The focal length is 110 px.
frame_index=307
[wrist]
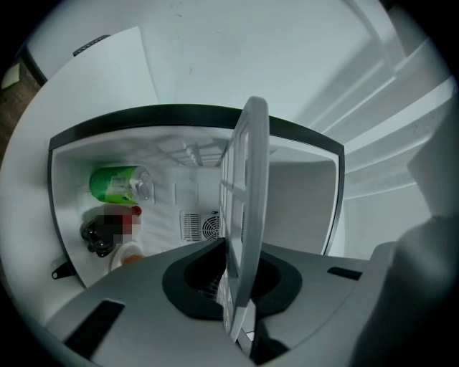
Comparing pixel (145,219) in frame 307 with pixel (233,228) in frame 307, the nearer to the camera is pixel (233,228) in frame 307.
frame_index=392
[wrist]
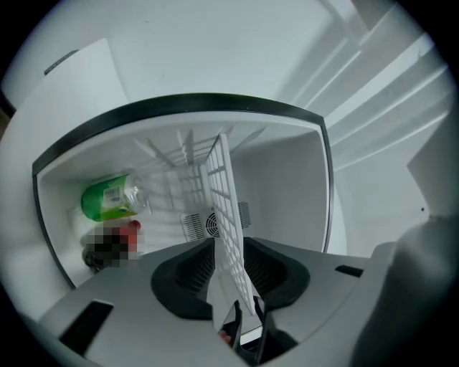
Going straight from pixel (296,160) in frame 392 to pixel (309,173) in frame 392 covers 0.033 m.
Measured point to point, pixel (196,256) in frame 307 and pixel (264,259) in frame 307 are 0.048 m apart.
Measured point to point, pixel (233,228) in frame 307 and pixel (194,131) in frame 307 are 0.099 m apart.
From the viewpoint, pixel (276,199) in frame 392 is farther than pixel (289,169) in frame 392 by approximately 0.063 m.
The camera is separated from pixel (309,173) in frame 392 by 0.165 m.
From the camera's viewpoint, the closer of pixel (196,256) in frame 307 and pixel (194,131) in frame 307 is pixel (196,256) in frame 307.
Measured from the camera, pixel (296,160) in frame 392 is 0.182 m away.
